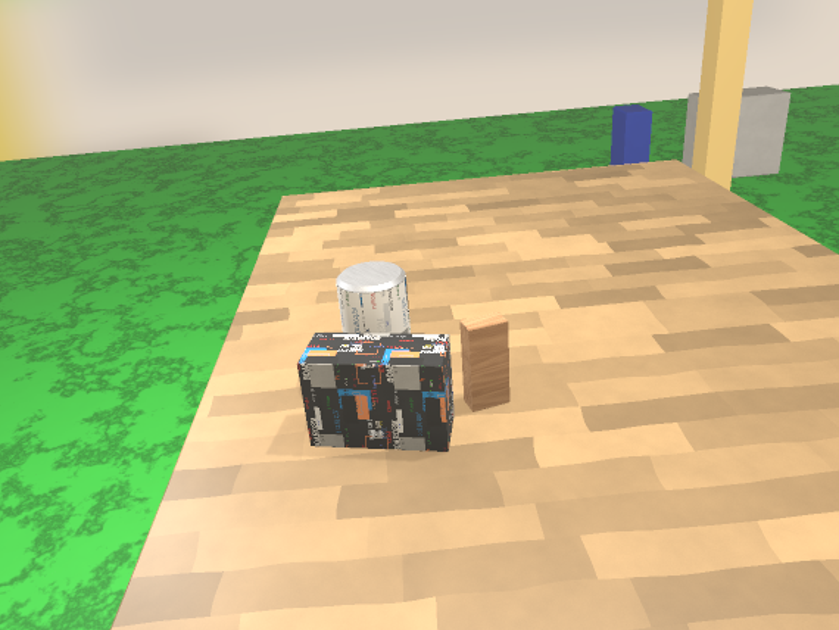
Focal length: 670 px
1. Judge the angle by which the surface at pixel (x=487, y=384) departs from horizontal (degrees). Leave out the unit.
90
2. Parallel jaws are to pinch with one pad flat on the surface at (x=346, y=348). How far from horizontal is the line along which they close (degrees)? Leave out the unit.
90
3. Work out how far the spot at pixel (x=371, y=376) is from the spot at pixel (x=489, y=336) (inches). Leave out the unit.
5
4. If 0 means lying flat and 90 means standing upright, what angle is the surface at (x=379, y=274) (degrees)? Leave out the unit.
0
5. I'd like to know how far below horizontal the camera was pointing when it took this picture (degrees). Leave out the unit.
27
